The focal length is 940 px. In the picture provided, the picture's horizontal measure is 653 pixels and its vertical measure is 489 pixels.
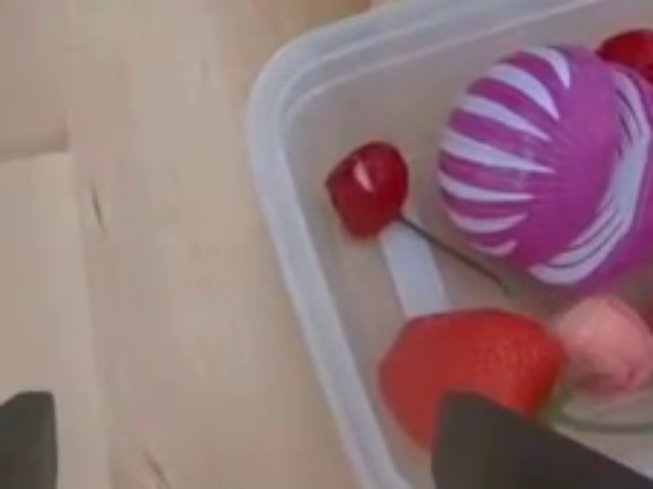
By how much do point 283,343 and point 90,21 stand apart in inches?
4.46

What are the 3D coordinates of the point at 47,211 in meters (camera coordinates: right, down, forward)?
(-0.080, -0.010, 0.259)

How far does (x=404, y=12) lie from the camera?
11.08 inches

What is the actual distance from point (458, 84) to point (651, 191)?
68mm

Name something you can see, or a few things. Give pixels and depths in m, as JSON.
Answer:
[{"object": "tub", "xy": [329, 84], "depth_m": 0.274}, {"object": "striped ball", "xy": [559, 165], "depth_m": 0.224}]

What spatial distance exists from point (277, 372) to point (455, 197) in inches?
2.59

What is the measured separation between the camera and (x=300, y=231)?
0.256 meters

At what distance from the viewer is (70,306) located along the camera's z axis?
9.94 inches

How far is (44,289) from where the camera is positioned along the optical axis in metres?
0.253

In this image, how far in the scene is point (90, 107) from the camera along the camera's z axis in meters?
0.268

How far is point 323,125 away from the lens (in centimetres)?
27.1

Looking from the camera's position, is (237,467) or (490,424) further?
(237,467)

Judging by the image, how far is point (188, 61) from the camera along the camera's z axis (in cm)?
27.4

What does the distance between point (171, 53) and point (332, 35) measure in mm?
48

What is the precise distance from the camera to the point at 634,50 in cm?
25.0

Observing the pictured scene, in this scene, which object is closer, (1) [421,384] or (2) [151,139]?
(1) [421,384]

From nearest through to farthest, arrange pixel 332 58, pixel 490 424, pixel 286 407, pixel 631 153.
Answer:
1. pixel 490 424
2. pixel 631 153
3. pixel 286 407
4. pixel 332 58

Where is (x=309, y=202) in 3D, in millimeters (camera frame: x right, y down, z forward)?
(-6, -12, 265)
